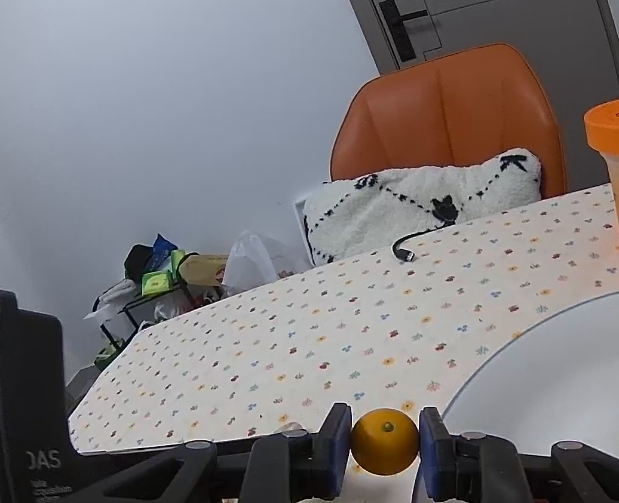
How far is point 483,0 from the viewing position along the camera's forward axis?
1.283 m

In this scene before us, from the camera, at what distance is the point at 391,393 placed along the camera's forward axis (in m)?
0.258

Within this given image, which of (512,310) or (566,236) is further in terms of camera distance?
(566,236)

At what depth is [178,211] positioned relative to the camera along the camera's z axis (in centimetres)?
191.8

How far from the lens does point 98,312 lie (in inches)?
75.93

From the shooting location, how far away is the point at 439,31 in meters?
1.370

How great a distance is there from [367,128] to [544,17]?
95.3 cm

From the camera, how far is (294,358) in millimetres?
348

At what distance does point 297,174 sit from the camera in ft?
5.678

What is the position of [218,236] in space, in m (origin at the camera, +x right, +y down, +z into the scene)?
(-0.398, -0.069, 1.925)

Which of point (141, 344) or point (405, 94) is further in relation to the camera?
point (405, 94)

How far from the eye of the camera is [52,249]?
219.1 centimetres

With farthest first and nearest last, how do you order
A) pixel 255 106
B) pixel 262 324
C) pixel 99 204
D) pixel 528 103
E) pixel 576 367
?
pixel 99 204
pixel 255 106
pixel 528 103
pixel 262 324
pixel 576 367

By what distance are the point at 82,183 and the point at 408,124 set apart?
67.85 inches

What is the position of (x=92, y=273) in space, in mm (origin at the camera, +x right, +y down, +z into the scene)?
(-1164, 85, 2189)

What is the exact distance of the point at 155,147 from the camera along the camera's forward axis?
5.947ft

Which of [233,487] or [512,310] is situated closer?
[233,487]

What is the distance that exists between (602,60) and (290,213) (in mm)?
1346

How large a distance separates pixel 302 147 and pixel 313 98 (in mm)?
193

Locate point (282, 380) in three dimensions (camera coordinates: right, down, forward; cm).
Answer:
(-2.2, 9.6, 32.5)

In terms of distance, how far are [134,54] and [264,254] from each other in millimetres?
1032

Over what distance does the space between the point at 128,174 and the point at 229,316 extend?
1647mm

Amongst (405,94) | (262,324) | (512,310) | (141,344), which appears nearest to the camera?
(512,310)
